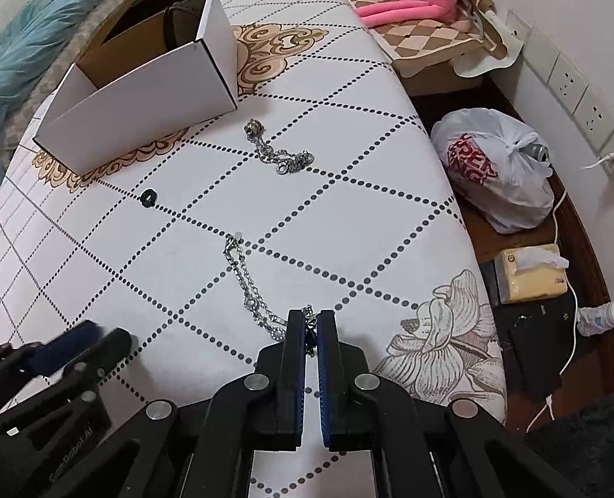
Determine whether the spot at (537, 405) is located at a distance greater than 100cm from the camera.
No.
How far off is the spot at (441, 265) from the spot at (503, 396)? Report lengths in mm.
Estimated: 76mm.
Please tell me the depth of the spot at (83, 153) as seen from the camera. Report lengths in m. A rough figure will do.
Depth: 0.22m.
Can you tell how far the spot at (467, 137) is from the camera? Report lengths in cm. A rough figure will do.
Roughly 49cm from the viewpoint.
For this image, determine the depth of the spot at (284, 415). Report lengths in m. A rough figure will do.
That's 0.07m.
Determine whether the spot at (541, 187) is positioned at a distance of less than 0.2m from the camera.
No.
